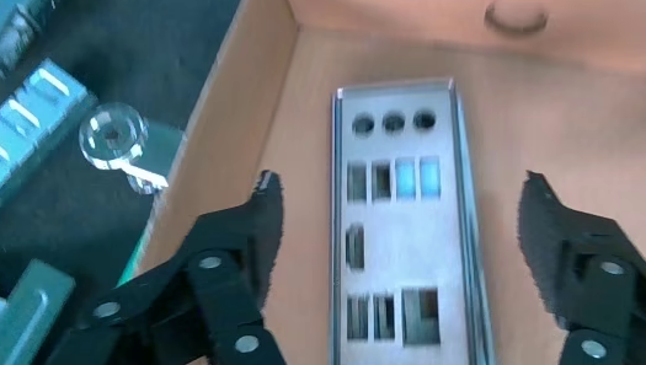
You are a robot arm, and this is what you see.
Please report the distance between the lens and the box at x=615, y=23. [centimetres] 17.1
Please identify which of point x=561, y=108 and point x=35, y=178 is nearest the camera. point x=561, y=108
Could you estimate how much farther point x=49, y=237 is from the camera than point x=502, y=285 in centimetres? 10.6
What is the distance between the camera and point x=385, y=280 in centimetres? 18.6
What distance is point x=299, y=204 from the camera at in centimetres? 20.8
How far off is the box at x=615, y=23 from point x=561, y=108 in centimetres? 3.6
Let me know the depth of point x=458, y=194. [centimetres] 18.9
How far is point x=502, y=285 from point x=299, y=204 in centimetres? 8.1
